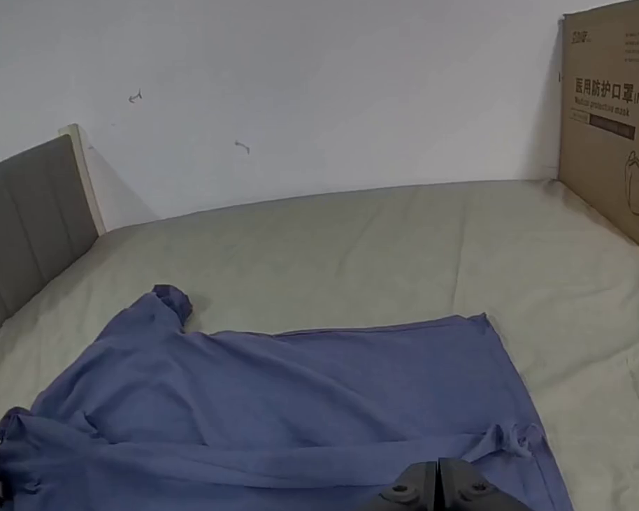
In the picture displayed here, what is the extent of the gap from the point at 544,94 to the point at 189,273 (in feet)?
3.271

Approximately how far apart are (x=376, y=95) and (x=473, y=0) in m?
0.369

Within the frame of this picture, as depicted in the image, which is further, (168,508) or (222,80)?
(222,80)

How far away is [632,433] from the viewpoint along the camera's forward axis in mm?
261

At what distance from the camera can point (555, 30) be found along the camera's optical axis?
839 mm

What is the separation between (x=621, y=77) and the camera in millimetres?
597

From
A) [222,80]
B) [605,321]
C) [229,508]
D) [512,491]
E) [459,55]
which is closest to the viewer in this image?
[512,491]

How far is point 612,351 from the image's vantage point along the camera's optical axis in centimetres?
36.2

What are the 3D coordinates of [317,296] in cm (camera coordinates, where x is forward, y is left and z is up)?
(61.3, 0.3, -6.1)

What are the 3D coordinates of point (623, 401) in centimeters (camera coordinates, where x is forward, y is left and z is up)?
(29.7, -29.9, -14.8)

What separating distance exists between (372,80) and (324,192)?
1.138 ft

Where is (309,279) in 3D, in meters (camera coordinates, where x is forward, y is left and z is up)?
(0.667, 0.017, -0.040)

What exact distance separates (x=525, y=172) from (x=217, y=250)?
2.800 ft

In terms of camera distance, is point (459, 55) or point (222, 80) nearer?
point (459, 55)

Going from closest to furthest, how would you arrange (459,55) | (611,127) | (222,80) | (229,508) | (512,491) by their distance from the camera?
(512,491), (229,508), (611,127), (459,55), (222,80)

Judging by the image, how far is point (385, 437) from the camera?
0.347 metres

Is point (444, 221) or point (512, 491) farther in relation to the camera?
point (444, 221)

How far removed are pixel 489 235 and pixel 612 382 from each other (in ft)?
1.395

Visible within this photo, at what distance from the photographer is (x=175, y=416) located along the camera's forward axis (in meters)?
0.432

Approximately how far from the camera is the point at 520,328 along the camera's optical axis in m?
0.443

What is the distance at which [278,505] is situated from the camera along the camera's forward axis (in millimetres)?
305

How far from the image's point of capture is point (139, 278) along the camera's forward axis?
0.835 metres

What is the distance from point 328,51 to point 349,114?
186 mm
